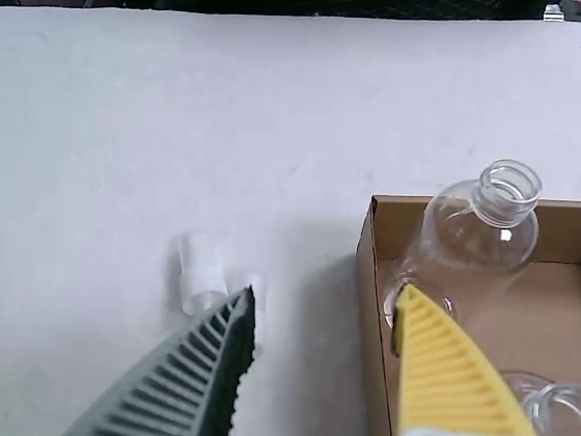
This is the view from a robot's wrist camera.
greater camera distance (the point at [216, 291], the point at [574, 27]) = the point at [574, 27]
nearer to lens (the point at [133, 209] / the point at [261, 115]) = the point at [133, 209]
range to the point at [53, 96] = 31 cm
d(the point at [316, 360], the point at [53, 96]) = 24 cm
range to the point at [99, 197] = 27 cm
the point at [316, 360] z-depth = 24 cm
